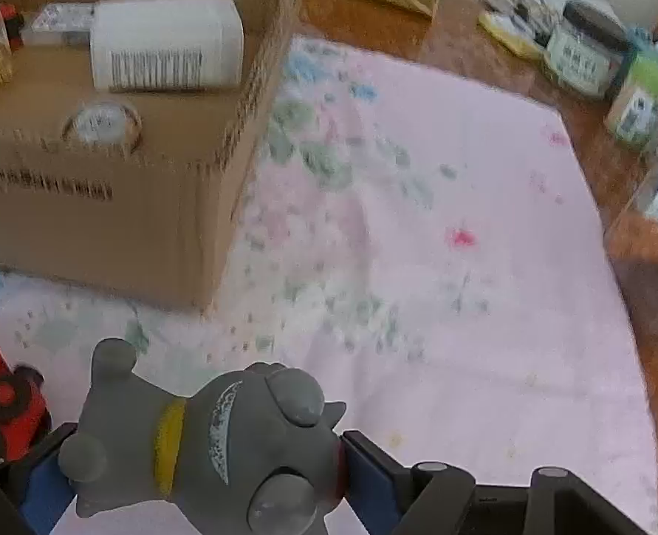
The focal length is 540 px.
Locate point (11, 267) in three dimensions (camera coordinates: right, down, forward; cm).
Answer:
(-13.2, -0.2, 20.4)

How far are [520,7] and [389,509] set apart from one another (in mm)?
634

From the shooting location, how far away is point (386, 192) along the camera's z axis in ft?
0.988

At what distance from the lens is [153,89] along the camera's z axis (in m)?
0.291

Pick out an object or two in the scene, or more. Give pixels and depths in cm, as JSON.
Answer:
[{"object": "cat", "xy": [210, 454], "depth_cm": 11.1}, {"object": "wooden tabletop", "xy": [453, 18], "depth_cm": 52.0}]

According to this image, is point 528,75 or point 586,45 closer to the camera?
point 586,45

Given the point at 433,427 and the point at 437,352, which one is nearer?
the point at 433,427

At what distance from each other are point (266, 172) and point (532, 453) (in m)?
0.191

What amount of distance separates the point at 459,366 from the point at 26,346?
18.5cm

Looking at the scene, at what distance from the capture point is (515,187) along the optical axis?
0.338 metres

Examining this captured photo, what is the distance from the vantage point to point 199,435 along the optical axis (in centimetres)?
11.3

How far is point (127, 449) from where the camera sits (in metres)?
0.111

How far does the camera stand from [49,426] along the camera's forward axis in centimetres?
16.8

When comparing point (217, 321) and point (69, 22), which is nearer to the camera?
point (217, 321)

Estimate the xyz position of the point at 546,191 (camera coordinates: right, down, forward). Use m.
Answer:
(0.147, -0.051, 0.346)

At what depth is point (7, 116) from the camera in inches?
9.93

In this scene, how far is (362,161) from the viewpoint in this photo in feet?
1.029

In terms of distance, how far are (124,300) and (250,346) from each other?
0.185ft
